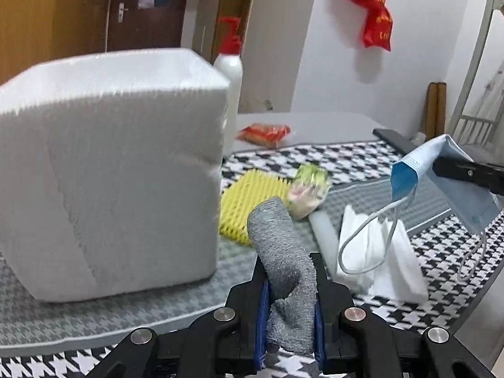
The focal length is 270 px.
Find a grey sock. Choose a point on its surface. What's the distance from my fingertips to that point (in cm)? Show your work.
Where the fingertips would meet: pixel (287, 262), depth ≈ 13.1 cm
Grey sock: pixel (289, 267), depth ≈ 9.6 cm
Forward = object depth − fingertip depth = 9.6 − 13.1 = -3.5 cm
Right of the fingertips ≈ 0.1 cm
Down from the fingertips ≈ -0.7 cm
Distance = √(forward² + right² + down²) = √((-3.5)² + 0.1² + (-0.7)²) = 3.6 cm
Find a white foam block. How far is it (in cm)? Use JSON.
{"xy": [92, 161], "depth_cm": 12.0}
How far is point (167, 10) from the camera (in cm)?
273.4
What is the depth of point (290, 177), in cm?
39.6
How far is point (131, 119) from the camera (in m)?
0.121
